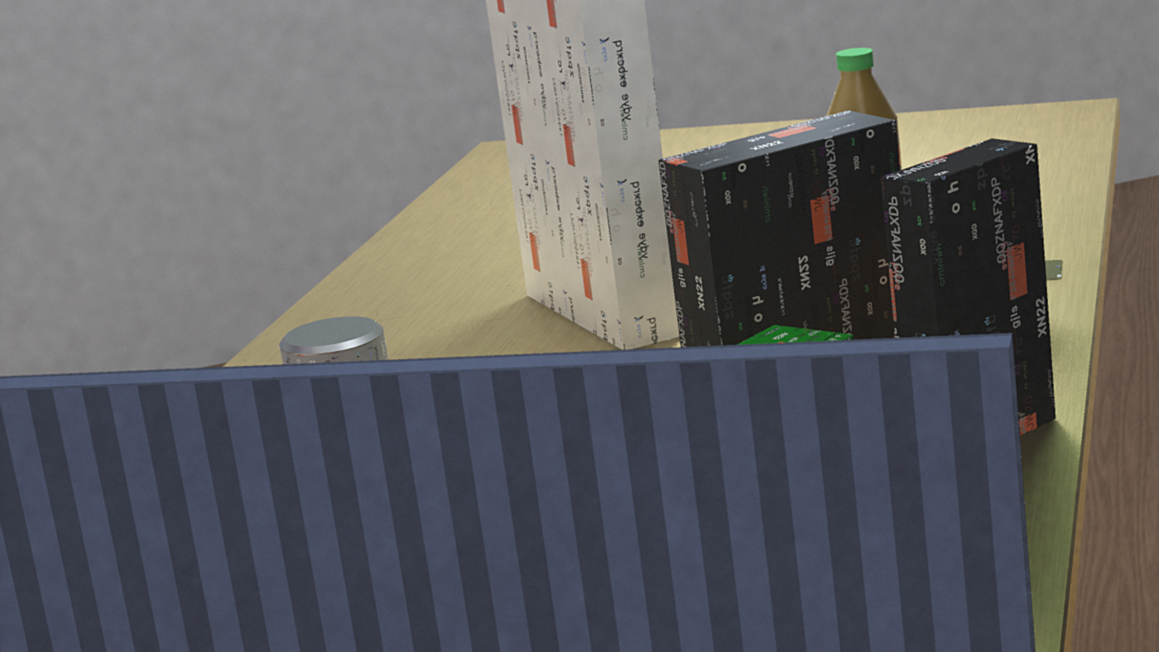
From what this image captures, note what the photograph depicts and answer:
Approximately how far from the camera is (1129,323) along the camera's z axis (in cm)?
431.5

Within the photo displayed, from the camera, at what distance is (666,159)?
1621 mm

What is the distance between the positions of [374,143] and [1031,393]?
3.353 meters

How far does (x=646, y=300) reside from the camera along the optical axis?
182.2cm

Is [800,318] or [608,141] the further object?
[608,141]

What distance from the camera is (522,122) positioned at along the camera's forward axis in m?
1.919

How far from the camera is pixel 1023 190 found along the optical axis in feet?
4.927

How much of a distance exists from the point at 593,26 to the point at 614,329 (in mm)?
248

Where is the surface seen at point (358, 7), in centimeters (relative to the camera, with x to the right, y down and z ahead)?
(-45.7, -65.9, 470.0)

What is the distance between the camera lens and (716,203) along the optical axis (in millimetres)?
1587

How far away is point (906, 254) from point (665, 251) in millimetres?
374

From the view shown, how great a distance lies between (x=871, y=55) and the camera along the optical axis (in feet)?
6.183

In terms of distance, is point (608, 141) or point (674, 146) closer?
point (608, 141)

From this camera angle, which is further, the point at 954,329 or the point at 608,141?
the point at 608,141

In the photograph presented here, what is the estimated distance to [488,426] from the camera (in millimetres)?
931

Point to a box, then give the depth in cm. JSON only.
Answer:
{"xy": [974, 258], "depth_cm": 148.2}

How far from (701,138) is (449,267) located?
484mm

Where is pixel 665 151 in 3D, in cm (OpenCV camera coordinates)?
(9.4, -19.1, 248.0)
